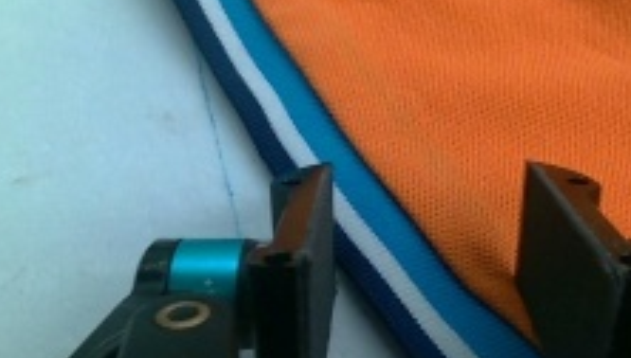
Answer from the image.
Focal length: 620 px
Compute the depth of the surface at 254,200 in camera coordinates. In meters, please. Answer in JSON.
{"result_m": 0.118}
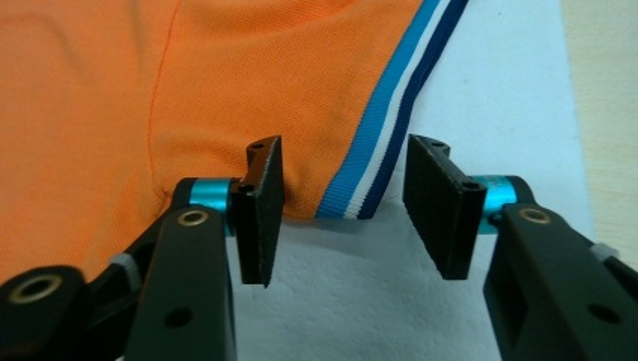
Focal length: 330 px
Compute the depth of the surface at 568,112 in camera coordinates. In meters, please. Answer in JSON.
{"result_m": 0.123}
